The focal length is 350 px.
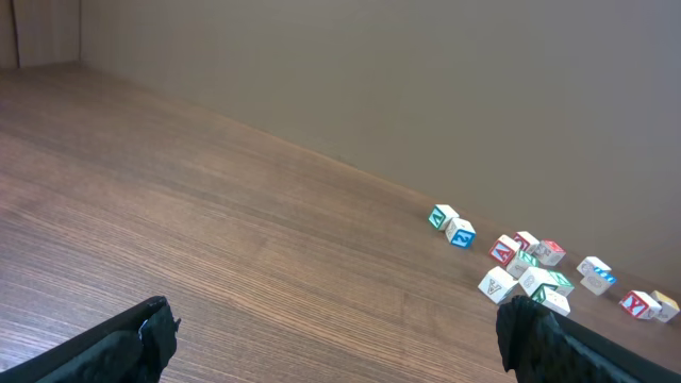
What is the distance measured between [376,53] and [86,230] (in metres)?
0.453

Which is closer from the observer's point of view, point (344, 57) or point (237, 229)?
point (237, 229)

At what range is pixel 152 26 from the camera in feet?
1.925

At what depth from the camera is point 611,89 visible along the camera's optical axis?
1.702ft

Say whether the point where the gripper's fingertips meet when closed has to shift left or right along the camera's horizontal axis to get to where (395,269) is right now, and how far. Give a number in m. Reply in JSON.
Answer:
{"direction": "right", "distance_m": 0.067}

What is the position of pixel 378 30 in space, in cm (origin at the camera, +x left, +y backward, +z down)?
(-5.8, -53.5, -25.2)

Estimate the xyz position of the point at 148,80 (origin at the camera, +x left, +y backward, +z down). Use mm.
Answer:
(355, -631, -206)

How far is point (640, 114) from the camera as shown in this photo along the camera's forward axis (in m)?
0.527

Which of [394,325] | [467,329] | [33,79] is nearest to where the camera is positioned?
[394,325]

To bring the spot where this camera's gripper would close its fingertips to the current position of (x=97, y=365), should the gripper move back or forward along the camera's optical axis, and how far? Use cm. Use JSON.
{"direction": "back", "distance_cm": 2.8}

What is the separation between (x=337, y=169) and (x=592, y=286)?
448mm

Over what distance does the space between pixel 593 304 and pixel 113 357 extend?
0.613m

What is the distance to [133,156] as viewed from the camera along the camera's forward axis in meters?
0.432

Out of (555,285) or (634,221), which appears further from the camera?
(634,221)

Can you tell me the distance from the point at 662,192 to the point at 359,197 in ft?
1.674

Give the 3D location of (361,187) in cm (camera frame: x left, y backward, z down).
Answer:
(-3.3, -57.3, -0.7)

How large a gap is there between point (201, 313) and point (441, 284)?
0.902ft

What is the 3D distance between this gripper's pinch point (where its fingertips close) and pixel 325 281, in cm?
27.3

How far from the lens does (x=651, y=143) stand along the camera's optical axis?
542mm

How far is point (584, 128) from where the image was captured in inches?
21.59

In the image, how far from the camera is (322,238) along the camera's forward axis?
42.2cm

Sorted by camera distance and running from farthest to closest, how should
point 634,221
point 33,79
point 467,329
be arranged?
point 634,221 > point 33,79 > point 467,329

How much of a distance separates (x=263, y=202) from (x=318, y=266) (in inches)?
4.79

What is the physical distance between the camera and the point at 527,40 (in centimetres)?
50.9

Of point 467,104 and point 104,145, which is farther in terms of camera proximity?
point 467,104

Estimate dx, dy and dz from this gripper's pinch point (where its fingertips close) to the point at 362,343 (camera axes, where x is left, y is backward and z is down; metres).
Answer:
(-0.020, -0.215, 0.102)

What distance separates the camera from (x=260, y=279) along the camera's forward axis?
33.4 centimetres
